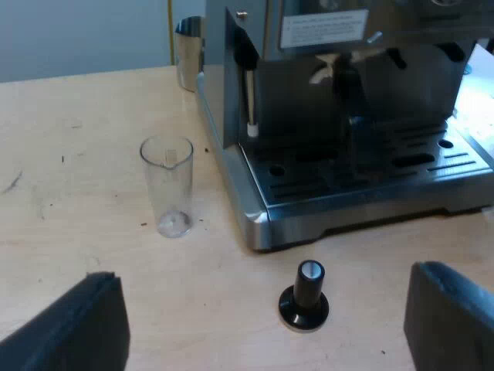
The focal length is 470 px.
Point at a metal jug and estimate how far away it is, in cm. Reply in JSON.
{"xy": [187, 50], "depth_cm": 67.8}
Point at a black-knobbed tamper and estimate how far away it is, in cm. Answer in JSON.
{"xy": [305, 297], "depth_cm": 43.5}
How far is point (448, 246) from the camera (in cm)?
54.0
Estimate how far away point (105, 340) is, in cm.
10.5
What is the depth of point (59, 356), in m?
0.084
